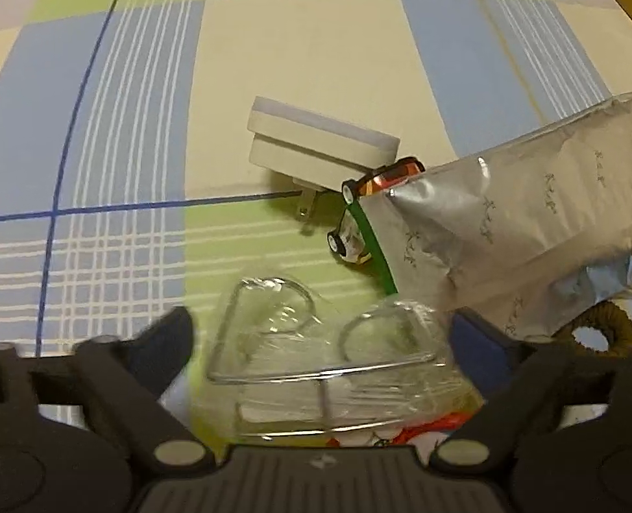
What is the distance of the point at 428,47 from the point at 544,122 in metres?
0.09

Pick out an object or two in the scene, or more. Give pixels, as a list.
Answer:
- clear crinkled plastic package (324, 369)

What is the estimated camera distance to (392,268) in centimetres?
18.1

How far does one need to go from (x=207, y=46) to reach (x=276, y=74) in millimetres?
53

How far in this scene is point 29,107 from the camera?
257mm

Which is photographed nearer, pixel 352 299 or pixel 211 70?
pixel 352 299

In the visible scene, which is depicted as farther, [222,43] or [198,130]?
[222,43]

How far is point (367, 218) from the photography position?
174mm

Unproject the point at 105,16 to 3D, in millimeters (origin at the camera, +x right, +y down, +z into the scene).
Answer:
(-155, -169, 296)

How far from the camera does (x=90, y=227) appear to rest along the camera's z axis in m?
0.23

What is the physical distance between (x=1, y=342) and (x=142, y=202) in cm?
10.2

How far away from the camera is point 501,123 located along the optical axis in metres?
0.27

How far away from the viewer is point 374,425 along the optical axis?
0.15 meters

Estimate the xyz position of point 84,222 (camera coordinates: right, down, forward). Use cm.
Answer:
(-11.8, -1.5, 22.6)

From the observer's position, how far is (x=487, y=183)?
0.555 ft

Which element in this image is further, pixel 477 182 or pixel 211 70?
pixel 211 70

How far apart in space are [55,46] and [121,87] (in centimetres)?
7.8

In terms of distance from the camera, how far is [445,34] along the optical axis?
11.98 inches
